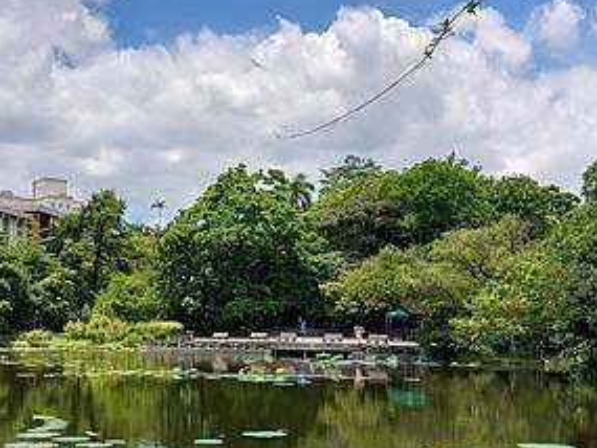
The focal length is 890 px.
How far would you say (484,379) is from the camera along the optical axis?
22.4m

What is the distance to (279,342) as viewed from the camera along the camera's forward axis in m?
32.8

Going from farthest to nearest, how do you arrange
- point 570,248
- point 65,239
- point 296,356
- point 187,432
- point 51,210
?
point 51,210, point 65,239, point 296,356, point 570,248, point 187,432

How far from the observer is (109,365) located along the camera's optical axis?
25.4 meters

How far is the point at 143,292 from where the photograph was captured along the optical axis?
4035 cm

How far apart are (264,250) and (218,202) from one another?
10.6 feet

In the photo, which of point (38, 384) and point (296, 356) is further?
point (296, 356)

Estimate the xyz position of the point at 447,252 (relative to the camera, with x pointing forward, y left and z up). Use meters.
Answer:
(29.18, -4.77, -0.95)

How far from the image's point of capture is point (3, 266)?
120 ft

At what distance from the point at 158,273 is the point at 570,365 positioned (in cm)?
2074

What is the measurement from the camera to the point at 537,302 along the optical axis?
22141mm

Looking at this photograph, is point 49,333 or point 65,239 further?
point 65,239

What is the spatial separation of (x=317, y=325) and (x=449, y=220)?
7207 millimetres

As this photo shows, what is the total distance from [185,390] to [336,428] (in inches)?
241

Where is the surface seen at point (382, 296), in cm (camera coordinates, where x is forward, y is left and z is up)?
(3226, -300, -264)

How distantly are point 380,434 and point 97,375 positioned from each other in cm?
1102

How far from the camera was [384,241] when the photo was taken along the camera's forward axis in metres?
39.3

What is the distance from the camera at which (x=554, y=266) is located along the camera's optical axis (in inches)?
852

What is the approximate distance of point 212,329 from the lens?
37586 mm

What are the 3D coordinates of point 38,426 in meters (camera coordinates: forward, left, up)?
(11.53, 3.50, -2.72)

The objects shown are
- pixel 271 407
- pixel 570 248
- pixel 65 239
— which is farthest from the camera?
pixel 65 239

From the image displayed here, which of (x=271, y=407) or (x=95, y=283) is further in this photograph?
(x=95, y=283)

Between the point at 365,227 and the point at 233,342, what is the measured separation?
897 centimetres
